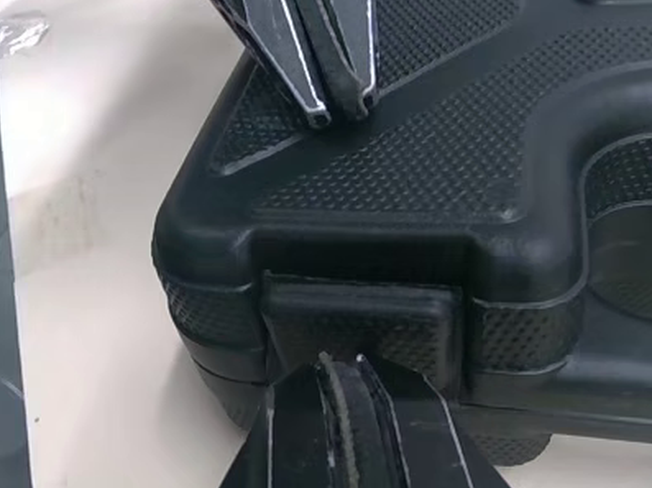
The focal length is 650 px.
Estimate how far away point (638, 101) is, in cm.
10.3
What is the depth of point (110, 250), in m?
0.20
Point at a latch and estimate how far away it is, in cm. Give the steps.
Position in the image: (358, 304)
Edges: (267, 326), (460, 341)
Apparent span = √((460 − 267)² + (341 − 326)²) = 194 px
Actual span ≈ 3.0 cm
Distance = focal length × actual span ÷ apparent span = 650 × 3.0 ÷ 194 = 10.1 cm
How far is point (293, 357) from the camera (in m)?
0.11
